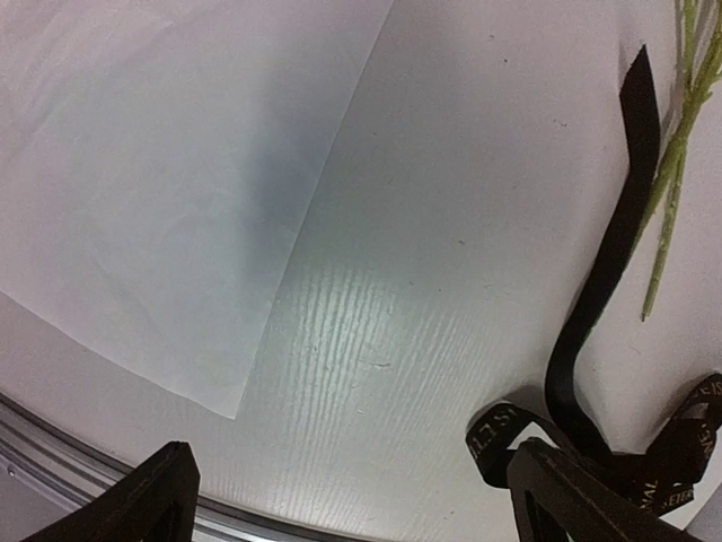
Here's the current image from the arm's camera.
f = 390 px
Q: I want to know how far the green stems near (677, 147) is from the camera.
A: 15.3 centimetres.
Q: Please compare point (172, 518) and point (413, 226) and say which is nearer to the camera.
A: Point (172, 518).
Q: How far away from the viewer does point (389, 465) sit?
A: 21.5 centimetres.
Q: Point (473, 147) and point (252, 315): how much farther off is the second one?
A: 2.8 centimetres.
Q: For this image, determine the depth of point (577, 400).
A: 19.8 centimetres.
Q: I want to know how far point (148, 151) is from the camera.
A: 17.4 centimetres.
